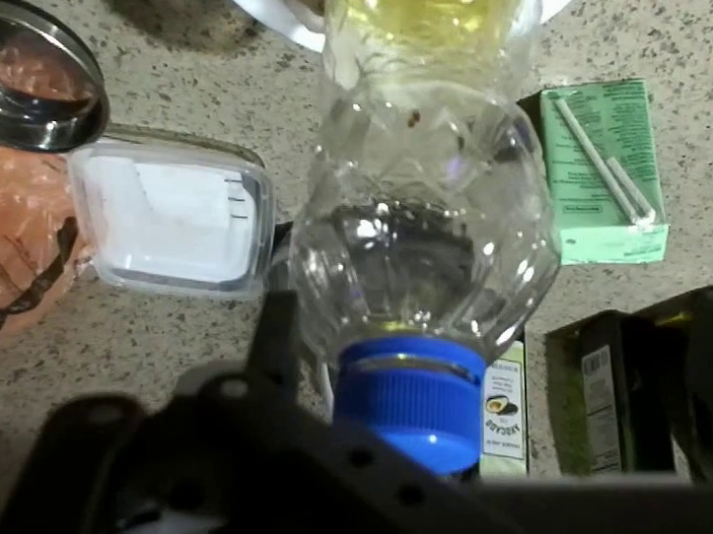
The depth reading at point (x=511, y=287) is 0.204 metres.
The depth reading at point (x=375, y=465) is 0.091 metres.
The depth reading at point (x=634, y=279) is 0.647 metres.
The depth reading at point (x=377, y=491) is 0.087 metres.
